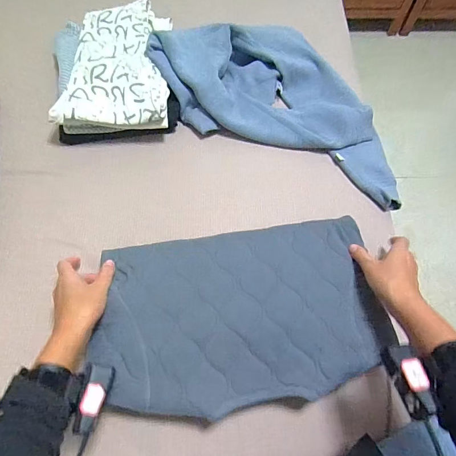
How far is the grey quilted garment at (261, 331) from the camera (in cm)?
48.4
